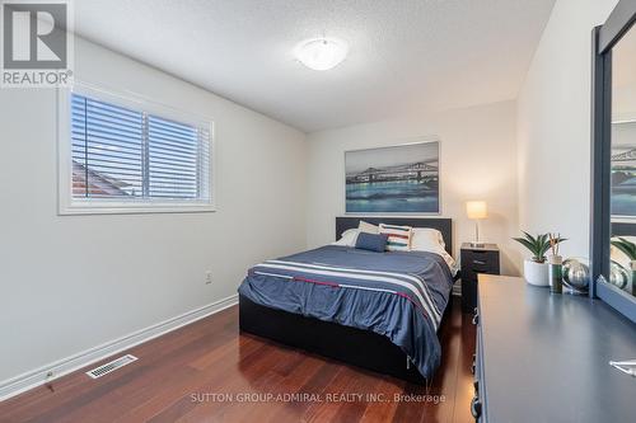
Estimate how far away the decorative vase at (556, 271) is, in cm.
126.9
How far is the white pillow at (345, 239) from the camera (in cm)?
399.6
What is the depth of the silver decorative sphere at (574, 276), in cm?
122.2
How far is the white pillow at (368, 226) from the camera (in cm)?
398.6
